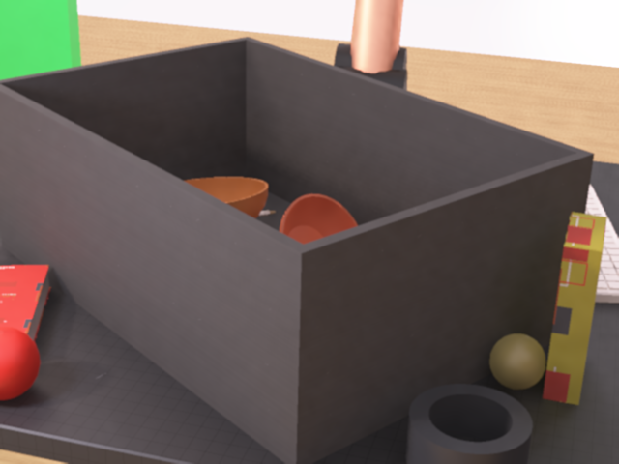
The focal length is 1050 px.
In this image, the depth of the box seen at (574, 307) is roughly 1027 millimetres.
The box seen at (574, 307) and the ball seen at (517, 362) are 82 millimetres apart.
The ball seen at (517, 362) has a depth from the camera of 1060 millimetres.
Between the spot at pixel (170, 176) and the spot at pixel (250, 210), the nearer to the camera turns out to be the spot at pixel (170, 176).
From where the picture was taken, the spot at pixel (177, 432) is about 1008 millimetres away.
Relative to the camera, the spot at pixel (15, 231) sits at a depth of 1322 millimetres.
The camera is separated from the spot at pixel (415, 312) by 995 millimetres.
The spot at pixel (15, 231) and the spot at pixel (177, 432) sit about 441 millimetres from each other.
